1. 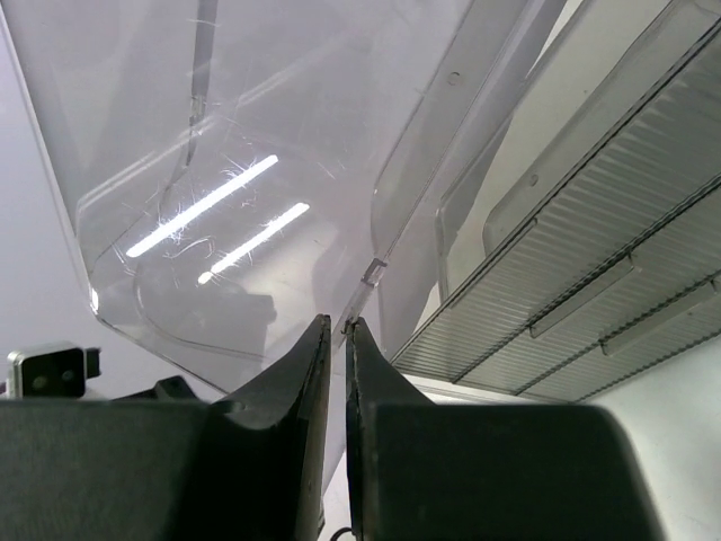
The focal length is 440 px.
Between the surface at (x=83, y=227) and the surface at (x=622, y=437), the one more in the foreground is the surface at (x=622, y=437).
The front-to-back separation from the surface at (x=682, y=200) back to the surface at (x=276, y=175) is 102 mm.
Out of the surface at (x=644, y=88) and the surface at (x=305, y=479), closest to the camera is the surface at (x=305, y=479).
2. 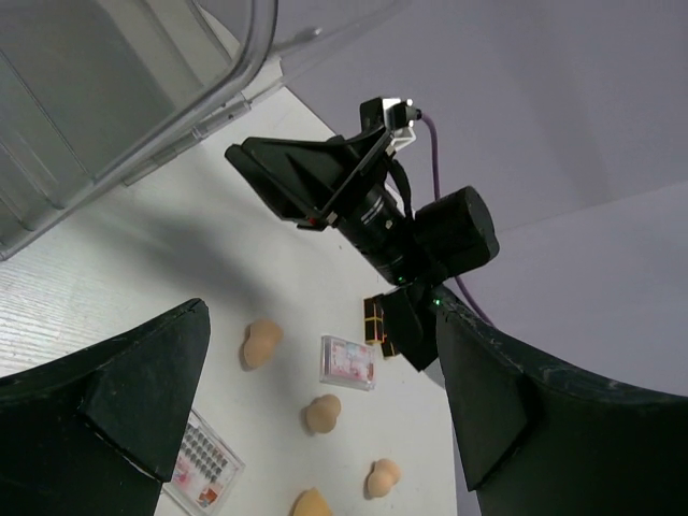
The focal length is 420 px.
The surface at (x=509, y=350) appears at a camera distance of 94 mm.
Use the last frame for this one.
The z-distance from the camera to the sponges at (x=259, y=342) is 474 mm.
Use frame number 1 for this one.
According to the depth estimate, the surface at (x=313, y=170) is 271 mm from the camera.
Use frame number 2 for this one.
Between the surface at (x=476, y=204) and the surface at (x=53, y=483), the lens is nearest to the surface at (x=53, y=483).
